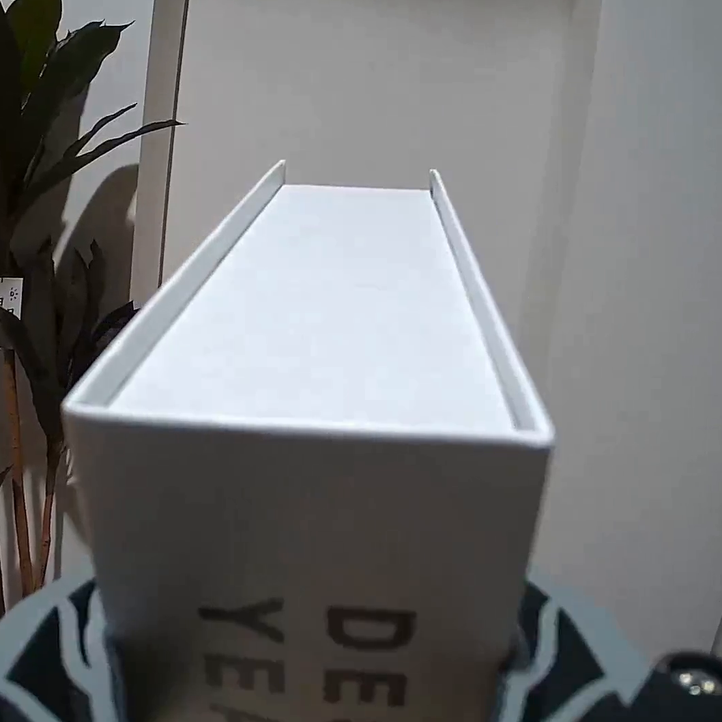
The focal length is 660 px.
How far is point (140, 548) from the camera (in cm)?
8.0
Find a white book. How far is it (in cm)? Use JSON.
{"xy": [308, 447], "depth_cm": 7.4}
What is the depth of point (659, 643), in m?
1.33
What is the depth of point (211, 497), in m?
0.08
